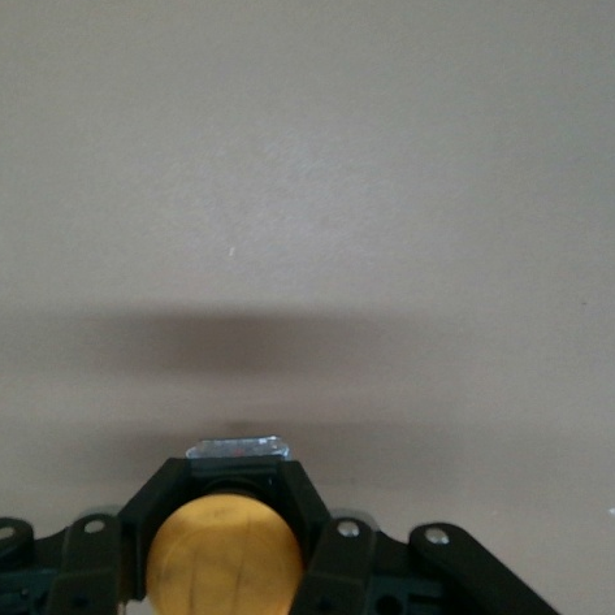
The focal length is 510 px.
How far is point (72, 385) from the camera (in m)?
0.24
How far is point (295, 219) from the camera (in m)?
0.24
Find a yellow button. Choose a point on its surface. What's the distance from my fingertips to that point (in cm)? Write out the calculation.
Where the fingertips would meet: pixel (236, 488), depth ~ 16.4 cm
Yellow button: pixel (224, 557), depth ~ 12.2 cm
Forward = object depth - fingertip depth = 12.2 - 16.4 = -4.2 cm
Right of the fingertips ~ 0.0 cm
Down from the fingertips ~ 0.2 cm
Total distance = sqrt(forward**2 + right**2 + down**2) = sqrt((-4.2)**2 + 0.0**2 + 0.2**2) = 4.2 cm
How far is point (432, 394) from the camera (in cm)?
24.4
